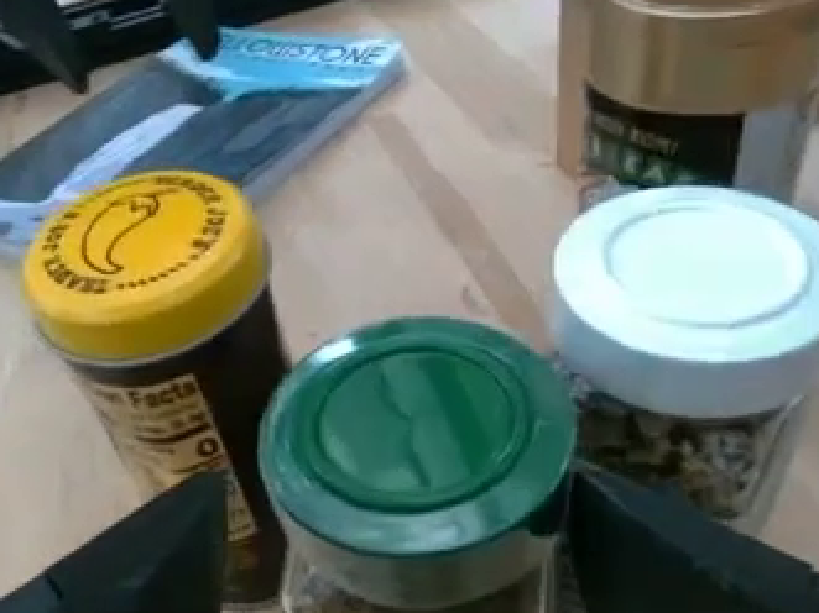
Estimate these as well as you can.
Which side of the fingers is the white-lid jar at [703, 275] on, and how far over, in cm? 5 cm right
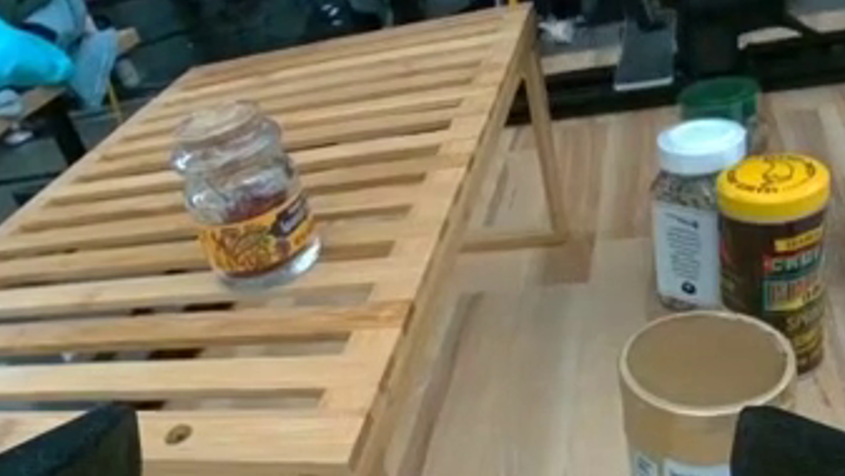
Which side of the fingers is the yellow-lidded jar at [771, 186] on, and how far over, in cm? 18 cm right
